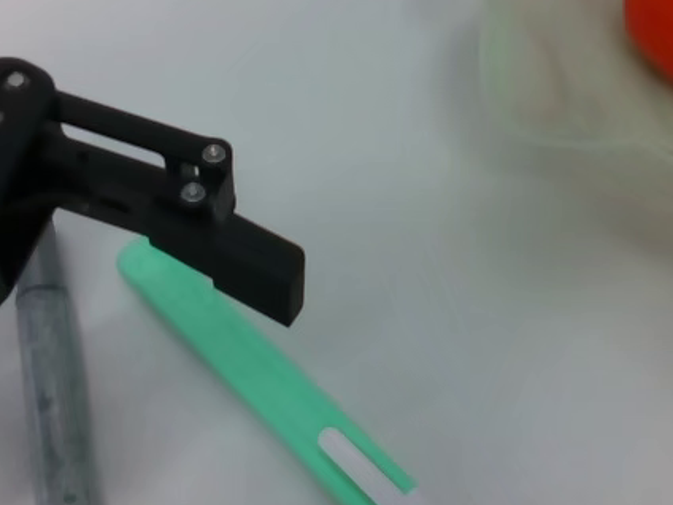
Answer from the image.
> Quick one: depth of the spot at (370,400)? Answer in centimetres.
25.5 cm
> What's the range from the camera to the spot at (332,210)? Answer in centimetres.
29.6 cm
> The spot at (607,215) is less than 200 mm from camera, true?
no
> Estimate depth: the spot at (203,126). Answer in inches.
12.9 in
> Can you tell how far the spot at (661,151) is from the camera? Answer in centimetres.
28.4 cm
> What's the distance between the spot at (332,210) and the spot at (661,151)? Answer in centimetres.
10.1 cm
